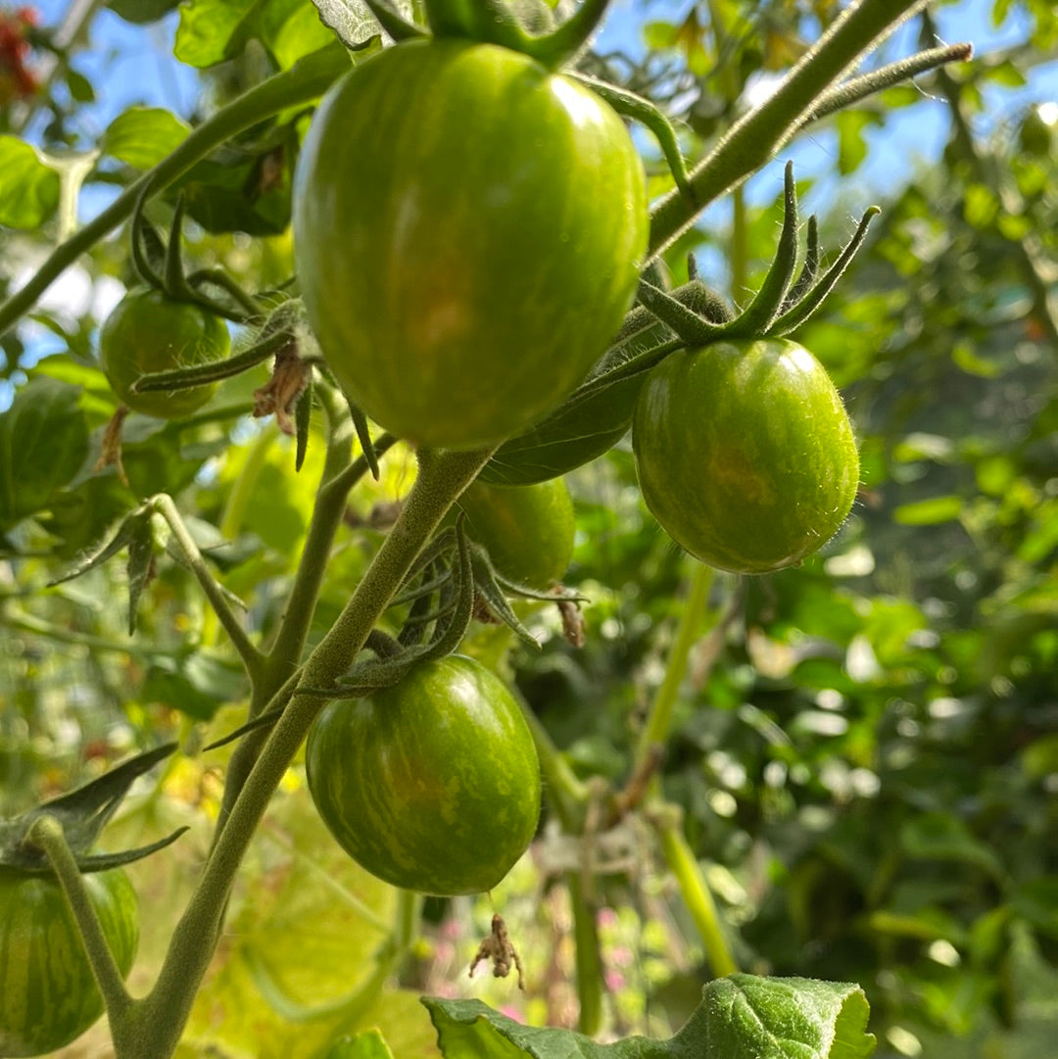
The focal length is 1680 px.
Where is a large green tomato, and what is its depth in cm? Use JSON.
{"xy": [465, 237], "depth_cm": 18.0}
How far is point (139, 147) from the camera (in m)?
0.373
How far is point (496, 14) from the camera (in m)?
0.192
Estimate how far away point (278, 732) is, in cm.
24.4
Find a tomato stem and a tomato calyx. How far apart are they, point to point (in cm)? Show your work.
Tomato stem: at (81, 913), depth ≈ 25.1 cm
Tomato calyx: at (774, 289), depth ≈ 23.2 cm
Difference across the image ≈ 13.5 cm
Depth difference = 25.1 - 23.2 = 1.9 cm
Total distance = √(difference across the image² + depth difference²) = √(13.5² + 1.9²) = 13.6 cm
